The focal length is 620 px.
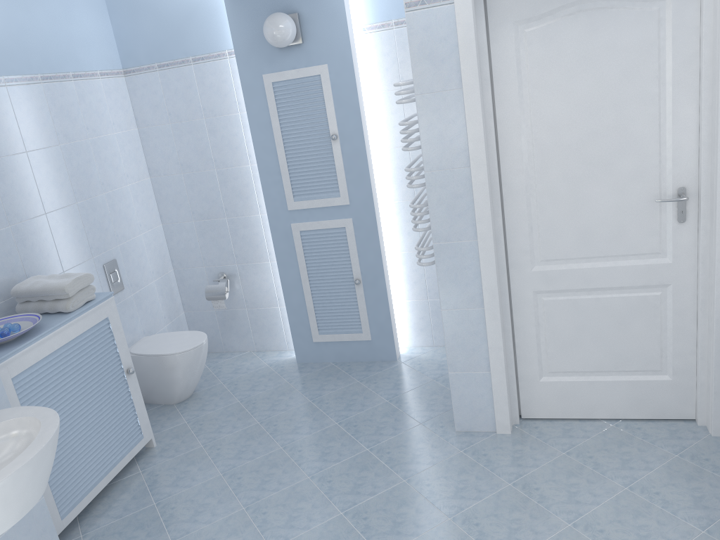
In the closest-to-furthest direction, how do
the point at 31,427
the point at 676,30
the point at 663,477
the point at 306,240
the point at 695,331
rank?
the point at 31,427 < the point at 676,30 < the point at 663,477 < the point at 695,331 < the point at 306,240

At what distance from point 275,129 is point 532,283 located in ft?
5.82

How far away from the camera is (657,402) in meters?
2.97

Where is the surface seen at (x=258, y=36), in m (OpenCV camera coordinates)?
(-0.58, -1.33, 3.57)

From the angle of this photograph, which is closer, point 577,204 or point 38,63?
point 577,204

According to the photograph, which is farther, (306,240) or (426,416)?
(306,240)

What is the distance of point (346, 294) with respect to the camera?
3963 mm

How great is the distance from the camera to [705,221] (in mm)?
2616

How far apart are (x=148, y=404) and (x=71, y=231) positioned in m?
1.20

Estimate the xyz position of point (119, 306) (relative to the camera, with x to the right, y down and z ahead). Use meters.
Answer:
(-1.50, 0.23, 3.89)

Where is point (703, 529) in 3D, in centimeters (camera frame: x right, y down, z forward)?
(128, 97, 232)

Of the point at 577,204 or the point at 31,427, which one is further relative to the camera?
the point at 577,204

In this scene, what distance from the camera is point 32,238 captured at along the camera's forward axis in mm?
3260

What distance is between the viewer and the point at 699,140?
2547mm

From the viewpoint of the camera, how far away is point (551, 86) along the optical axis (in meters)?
2.64

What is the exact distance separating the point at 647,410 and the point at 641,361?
0.86ft

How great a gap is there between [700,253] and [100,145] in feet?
10.9

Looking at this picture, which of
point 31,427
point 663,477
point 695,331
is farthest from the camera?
point 695,331

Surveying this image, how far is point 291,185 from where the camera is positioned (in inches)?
150

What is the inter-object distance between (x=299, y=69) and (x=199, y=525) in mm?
2442

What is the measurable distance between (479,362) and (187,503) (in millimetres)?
1539

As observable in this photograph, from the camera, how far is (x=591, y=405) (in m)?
3.06

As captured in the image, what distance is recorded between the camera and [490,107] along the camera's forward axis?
8.80 ft
